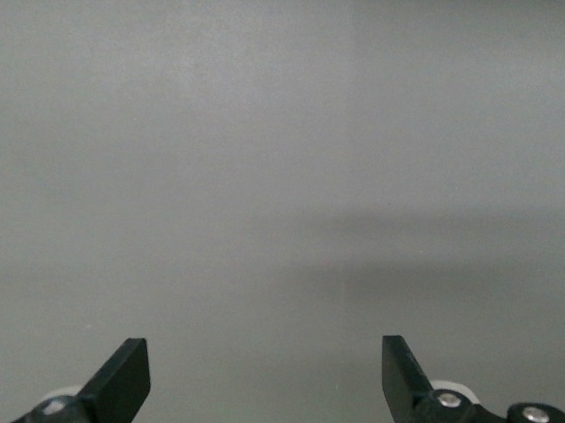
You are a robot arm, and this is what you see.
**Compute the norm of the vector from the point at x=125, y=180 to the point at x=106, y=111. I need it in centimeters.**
9.5 centimeters

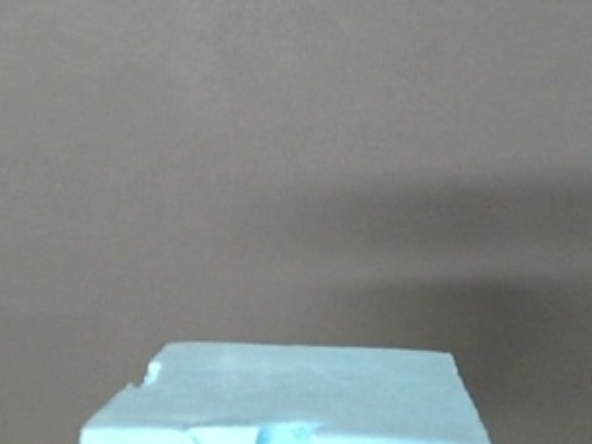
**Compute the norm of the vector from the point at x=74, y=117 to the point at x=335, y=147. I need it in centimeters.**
12.1 centimeters

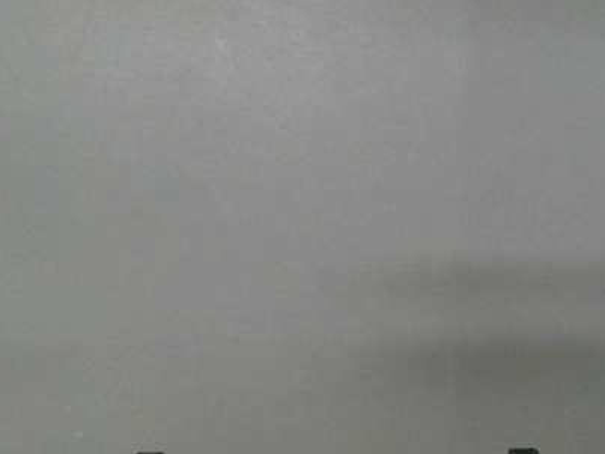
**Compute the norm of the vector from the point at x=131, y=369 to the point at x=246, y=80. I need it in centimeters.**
30.5 centimeters

